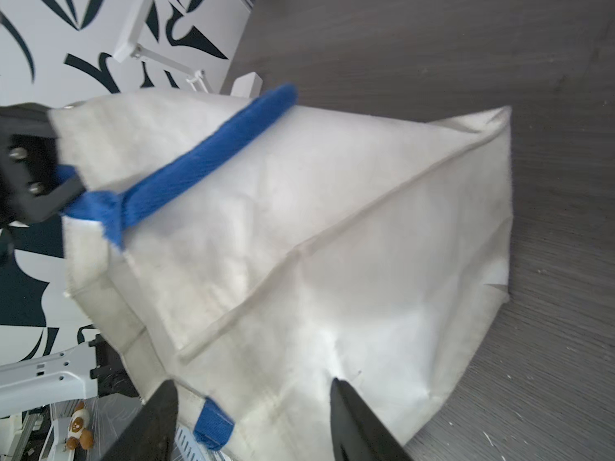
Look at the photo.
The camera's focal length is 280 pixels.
estimated depth of pixel (x=288, y=19): 56.9 cm.
pixel (x=525, y=431) depth (from camera): 24.6 cm.
lens-to-pixel (x=177, y=49) distance: 60.9 cm.
